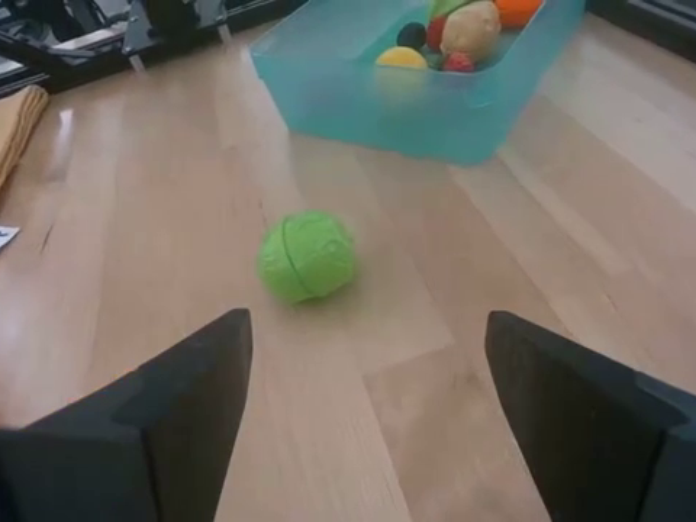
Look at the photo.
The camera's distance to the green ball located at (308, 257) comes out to 237mm.
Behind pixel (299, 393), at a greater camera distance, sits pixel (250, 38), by 309mm.
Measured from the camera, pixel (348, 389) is 220mm away.
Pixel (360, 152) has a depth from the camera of 342mm.
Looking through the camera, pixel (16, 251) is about 341mm away.
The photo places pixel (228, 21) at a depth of 537mm.
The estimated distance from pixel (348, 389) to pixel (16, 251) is 284mm.
